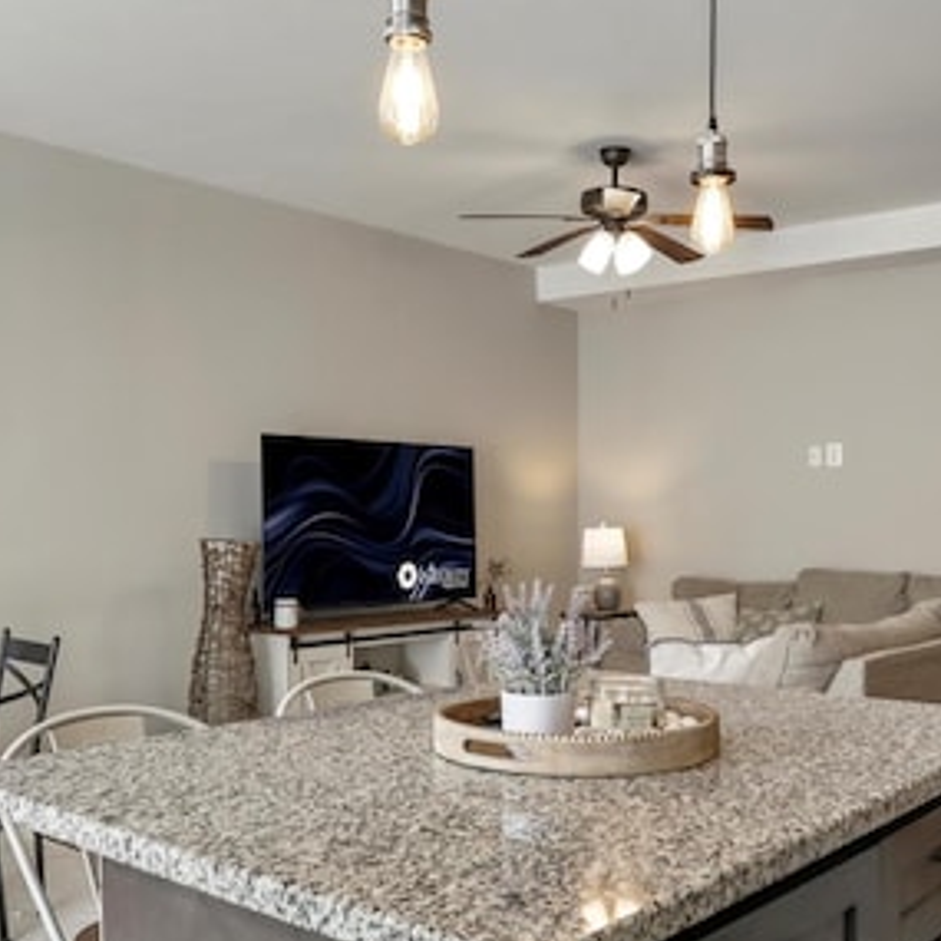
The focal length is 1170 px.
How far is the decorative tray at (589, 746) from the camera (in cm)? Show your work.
Edges: (432, 737), (722, 741)
True size ≈ 39.2 cm
Apparent size = √((722 − 432)² + (741 − 737)²) = 290 px
Depth = focal length × true size ÷ apparent size = 1170 × 39.2 ÷ 290 = 158.2 cm
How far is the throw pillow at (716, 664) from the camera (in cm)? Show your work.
Edges: (649, 664), (756, 661)
True size ≈ 31.3 cm
Apparent size = √((756 − 649)² + (664 − 661)²) = 107 px
Depth = focal length × true size ÷ apparent size = 1170 × 31.3 ÷ 107 = 342.3 cm
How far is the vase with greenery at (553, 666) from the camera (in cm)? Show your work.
Edges: (541, 579), (541, 735)
True size ≈ 22.2 cm
Apparent size = 735 − 579 = 156 px
Depth = focal length × true size ÷ apparent size = 1170 × 22.2 ÷ 156 = 166.5 cm
